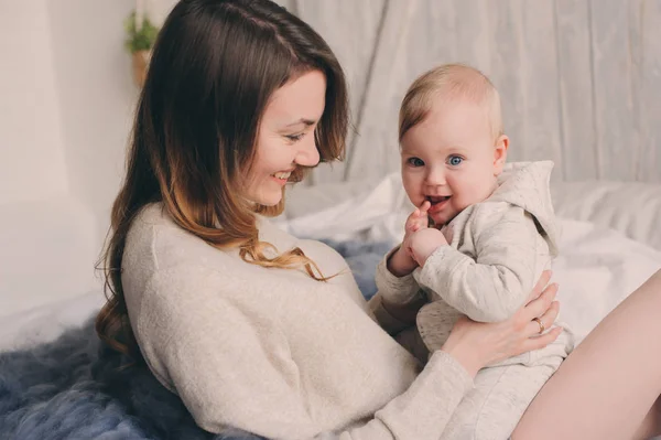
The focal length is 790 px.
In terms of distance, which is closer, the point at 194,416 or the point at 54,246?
the point at 194,416

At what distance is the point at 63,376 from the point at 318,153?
0.66 m

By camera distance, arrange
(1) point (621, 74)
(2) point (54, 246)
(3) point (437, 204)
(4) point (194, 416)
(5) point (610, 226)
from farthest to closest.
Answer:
(2) point (54, 246)
(1) point (621, 74)
(5) point (610, 226)
(3) point (437, 204)
(4) point (194, 416)

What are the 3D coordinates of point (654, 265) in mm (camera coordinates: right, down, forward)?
(819, 114, 1996)

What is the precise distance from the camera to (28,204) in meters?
3.66

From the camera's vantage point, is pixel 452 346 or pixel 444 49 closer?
pixel 452 346

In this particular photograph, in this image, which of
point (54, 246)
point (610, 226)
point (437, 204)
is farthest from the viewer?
point (54, 246)

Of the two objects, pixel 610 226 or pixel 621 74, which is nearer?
pixel 610 226

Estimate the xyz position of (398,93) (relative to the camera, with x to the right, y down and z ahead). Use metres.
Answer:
(0.29, -0.54, 3.37)

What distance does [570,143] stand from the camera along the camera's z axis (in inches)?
119

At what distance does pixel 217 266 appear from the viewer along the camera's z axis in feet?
3.89

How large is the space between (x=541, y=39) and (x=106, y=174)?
222 centimetres

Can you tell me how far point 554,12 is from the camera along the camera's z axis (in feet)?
9.61

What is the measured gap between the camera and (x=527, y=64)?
9.95 ft

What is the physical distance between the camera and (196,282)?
45.1 inches

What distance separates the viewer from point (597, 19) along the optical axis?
2834 mm

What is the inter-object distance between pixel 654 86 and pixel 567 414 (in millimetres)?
1875

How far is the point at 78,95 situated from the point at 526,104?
7.04 ft

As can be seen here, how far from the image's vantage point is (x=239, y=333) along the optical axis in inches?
44.9

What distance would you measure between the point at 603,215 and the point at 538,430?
4.06ft

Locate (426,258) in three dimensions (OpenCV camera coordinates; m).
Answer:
(0.16, 0.06, 1.27)

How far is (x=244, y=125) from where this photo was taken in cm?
123

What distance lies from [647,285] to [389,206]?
1.30 metres
